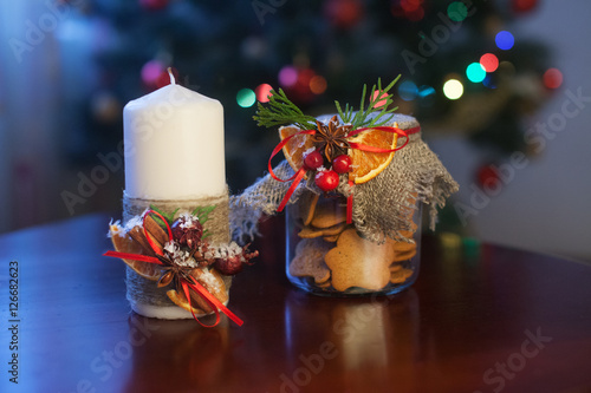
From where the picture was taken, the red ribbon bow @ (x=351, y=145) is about 73.4 centimeters away.
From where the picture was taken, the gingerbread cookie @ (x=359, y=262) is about 75.1 centimeters away.
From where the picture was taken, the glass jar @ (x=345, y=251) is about 75.0 centimeters away.
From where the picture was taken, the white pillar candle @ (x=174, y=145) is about 70.4 centimeters away.
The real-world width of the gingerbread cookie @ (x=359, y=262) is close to 4.8 centimeters.
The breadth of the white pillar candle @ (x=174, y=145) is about 6.8 centimeters.
